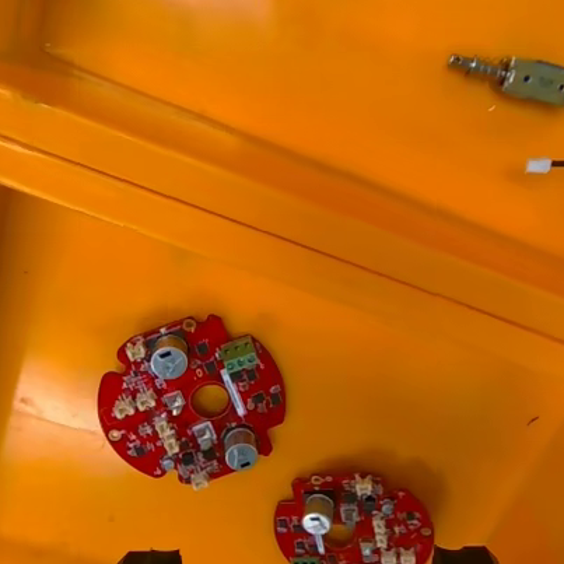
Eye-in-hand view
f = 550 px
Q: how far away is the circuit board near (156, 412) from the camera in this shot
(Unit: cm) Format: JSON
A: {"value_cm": 27.2}
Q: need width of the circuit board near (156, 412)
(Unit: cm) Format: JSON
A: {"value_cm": 9.1}
